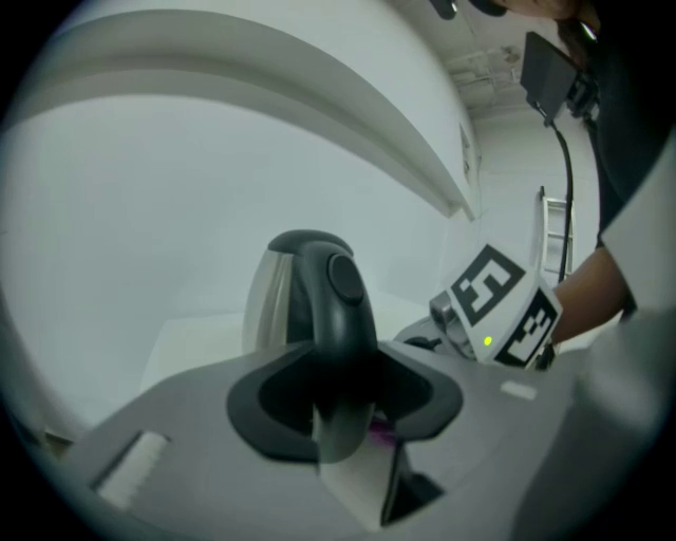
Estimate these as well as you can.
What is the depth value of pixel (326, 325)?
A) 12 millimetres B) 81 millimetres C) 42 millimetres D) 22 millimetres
B) 81 millimetres

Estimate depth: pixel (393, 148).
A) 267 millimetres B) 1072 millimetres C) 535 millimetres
C) 535 millimetres

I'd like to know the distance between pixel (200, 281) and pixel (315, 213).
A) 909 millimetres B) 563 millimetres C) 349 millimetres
C) 349 millimetres

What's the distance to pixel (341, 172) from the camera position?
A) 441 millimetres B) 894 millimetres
A) 441 millimetres

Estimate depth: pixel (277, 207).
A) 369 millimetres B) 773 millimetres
A) 369 millimetres

